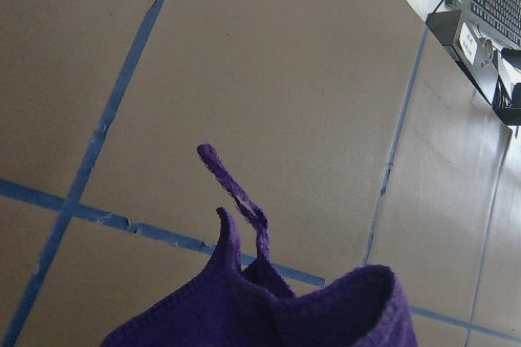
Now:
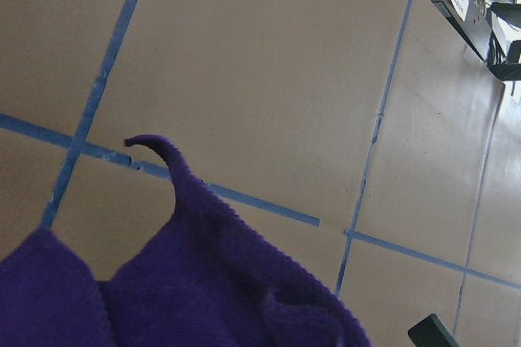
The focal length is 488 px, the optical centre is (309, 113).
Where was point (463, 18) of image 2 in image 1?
[472, 61]
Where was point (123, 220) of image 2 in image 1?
[115, 290]
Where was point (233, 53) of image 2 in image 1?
[242, 103]
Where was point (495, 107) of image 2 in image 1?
[502, 153]
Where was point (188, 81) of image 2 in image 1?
[194, 133]
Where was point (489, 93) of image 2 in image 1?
[496, 140]
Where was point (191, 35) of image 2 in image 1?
[199, 83]
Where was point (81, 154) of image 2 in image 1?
[73, 218]
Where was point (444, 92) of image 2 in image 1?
[454, 139]
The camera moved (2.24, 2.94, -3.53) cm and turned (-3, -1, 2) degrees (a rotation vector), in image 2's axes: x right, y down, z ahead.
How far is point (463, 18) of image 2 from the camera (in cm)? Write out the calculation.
In image 1: (472, 61)
Lens distortion: small
With the camera's turn undone = (472, 61) rotated by (3, 1, -2) degrees = (480, 29)
Parallax in x = 480 - 463 = 17 px
Pixels from centre = 480 - 309 = 171 px
Depth = (focal length * move right - pixels from centre * move ahead) / parallax = (488 * 2.24 - 171 * (-3.53)) / 17 = (1093.12 - (-603.63)) / 17 = 1696.75 / 17 = 99.8 cm
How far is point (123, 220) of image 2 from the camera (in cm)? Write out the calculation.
In image 1: (115, 290)
Lens distortion: small
With the camera's turn undone = (115, 290) rotated by (3, 1, -2) degrees = (134, 267)
Parallax in y = 267 - 220 = 47 px
Pixels from centre = 267 - 113 = 154 px
Depth = (focal length * move down - pixels from centre * move ahead) / parallax = (488 * 2.94 - 154 * (-3.53)) / 47 = (1434.72 - (-543.62)) / 47 = 1978.34 / 47 = 42.1 cm
